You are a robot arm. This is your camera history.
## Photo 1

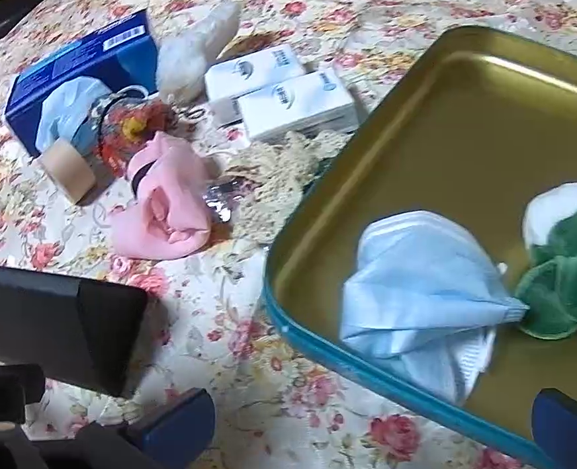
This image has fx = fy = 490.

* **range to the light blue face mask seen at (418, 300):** 20.2 centimetres
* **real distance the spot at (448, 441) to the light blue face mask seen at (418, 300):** 7.6 centimetres
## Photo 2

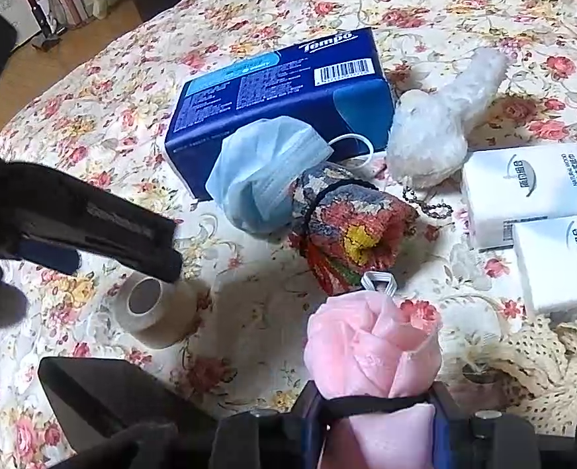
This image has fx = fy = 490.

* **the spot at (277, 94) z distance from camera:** 31.2 centimetres
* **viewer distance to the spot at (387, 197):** 24.6 centimetres
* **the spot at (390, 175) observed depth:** 30.0 centimetres
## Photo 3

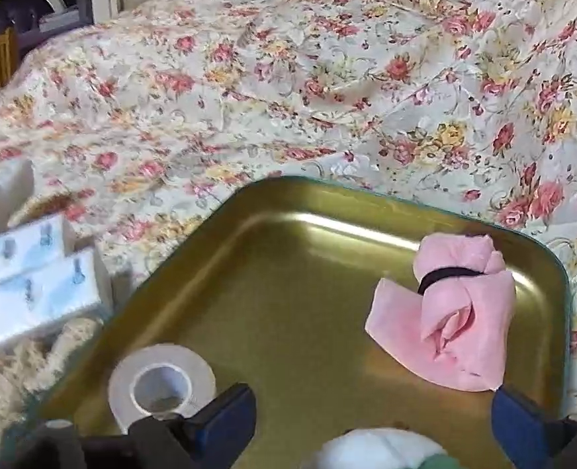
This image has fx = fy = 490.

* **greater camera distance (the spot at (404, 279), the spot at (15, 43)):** the spot at (15, 43)
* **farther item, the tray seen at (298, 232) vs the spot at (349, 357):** the tray seen at (298, 232)
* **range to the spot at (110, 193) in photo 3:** 38.0 centimetres
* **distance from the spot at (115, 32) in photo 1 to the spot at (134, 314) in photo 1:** 28.4 centimetres
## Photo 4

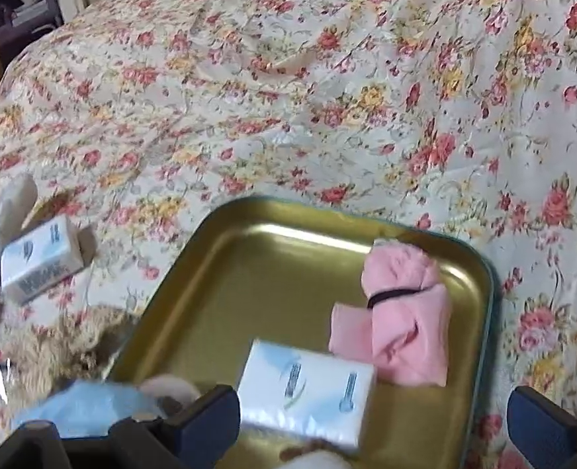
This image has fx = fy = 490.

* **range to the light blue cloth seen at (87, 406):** 21.7 centimetres
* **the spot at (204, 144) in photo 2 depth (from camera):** 32.6 centimetres
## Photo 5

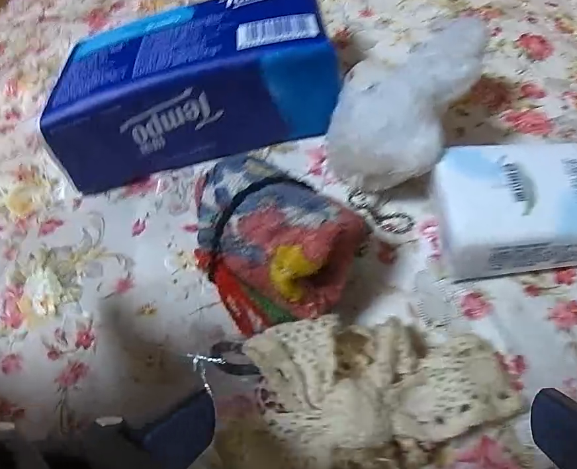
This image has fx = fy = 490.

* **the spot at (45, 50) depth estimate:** 38.1 centimetres
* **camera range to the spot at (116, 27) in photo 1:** 42.7 centimetres
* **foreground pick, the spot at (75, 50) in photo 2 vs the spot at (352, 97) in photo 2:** the spot at (352, 97) in photo 2
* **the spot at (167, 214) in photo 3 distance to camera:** 34.5 centimetres
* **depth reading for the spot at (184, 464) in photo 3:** 7.4 centimetres
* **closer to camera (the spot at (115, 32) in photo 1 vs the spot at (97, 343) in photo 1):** the spot at (97, 343) in photo 1
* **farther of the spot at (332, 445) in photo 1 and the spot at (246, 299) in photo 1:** the spot at (246, 299) in photo 1
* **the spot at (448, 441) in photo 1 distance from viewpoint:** 21.3 centimetres
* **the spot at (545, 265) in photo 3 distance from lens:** 24.8 centimetres
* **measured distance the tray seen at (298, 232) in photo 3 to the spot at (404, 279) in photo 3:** 7.5 centimetres
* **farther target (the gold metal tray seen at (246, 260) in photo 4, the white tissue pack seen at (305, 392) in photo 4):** the gold metal tray
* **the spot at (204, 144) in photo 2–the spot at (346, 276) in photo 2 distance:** 14.1 centimetres
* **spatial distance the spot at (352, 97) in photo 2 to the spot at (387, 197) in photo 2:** 8.6 centimetres
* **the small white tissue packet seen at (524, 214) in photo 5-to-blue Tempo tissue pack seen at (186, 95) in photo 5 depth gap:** 5.7 centimetres
